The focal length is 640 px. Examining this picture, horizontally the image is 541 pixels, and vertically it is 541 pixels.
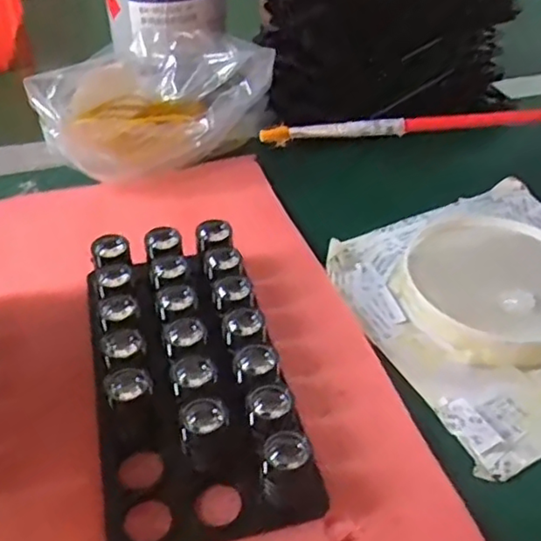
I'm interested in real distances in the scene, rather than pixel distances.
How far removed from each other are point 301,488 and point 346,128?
166 mm

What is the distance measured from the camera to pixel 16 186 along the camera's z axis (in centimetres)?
51.1

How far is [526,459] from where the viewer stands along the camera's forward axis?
12.83 inches

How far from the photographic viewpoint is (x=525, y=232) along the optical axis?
454 millimetres

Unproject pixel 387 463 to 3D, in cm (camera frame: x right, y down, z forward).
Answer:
(5.7, 9.3, 30.9)

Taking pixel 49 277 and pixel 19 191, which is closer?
pixel 49 277

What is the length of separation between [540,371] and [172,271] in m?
0.220

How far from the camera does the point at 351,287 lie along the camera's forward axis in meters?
0.423

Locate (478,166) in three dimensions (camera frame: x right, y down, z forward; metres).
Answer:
(0.168, -0.084, 0.515)

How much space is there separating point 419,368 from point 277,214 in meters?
0.157

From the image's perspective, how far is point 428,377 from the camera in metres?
0.370

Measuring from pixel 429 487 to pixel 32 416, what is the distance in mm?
203

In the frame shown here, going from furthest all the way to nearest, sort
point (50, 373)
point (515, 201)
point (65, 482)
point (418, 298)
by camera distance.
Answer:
point (515, 201) > point (418, 298) > point (50, 373) > point (65, 482)

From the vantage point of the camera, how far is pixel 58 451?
1.024 ft

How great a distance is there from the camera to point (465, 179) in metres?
0.545

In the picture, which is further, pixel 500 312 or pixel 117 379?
pixel 500 312

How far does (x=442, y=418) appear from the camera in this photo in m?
0.341

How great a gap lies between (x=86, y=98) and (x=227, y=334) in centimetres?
26.5

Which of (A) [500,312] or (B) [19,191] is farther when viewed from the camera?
(B) [19,191]

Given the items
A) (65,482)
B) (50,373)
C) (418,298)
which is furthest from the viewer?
(418,298)

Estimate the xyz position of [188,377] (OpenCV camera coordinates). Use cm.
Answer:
(-4.0, 5.2, 30.8)

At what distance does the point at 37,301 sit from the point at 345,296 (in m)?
0.196

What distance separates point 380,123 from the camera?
0.274 meters
